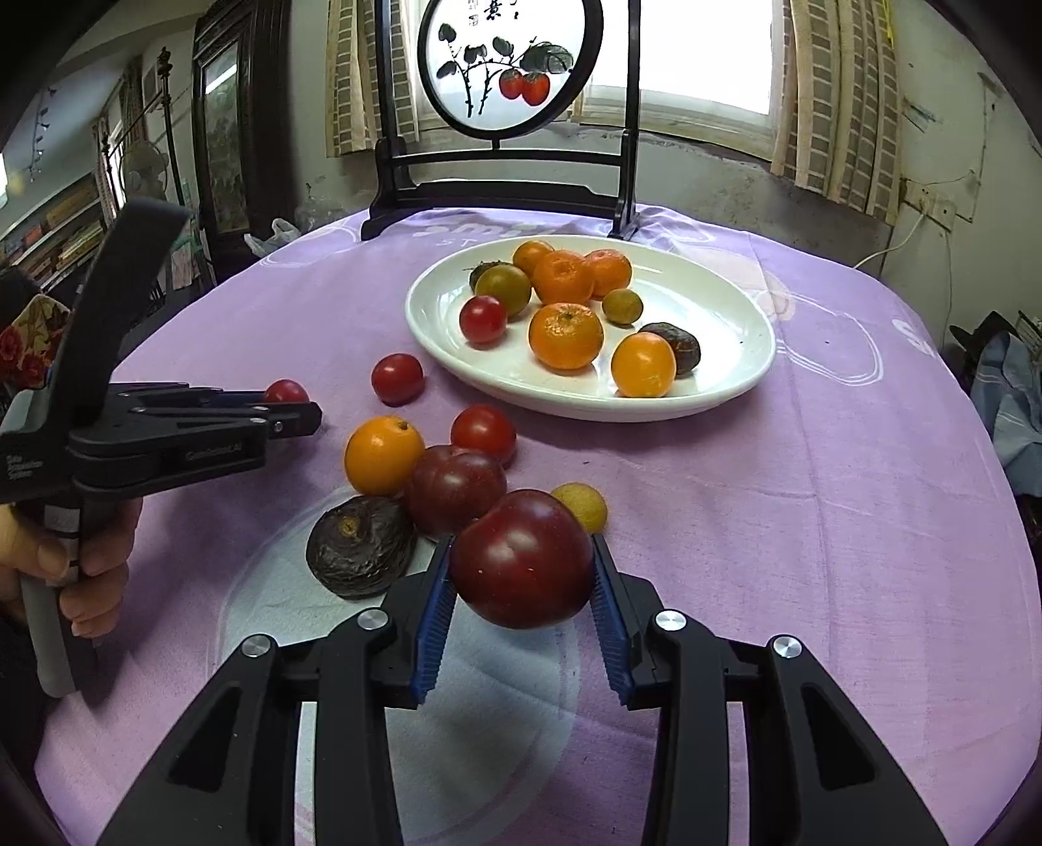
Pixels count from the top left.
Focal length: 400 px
How wide does the hand have to open to take the dark plum @ (522, 558)?
=> 3.7 cm
Length of the straight line joining the black screen @ (505, 195) and the orange @ (383, 455)?
=> 44.1 cm
What's the distance to the dark plum @ (522, 558) from the camera position?
=> 9.6 cm
Give the depth of the wrinkled dark fruit @ (360, 552) relative to the camera.
=> 13.9 cm
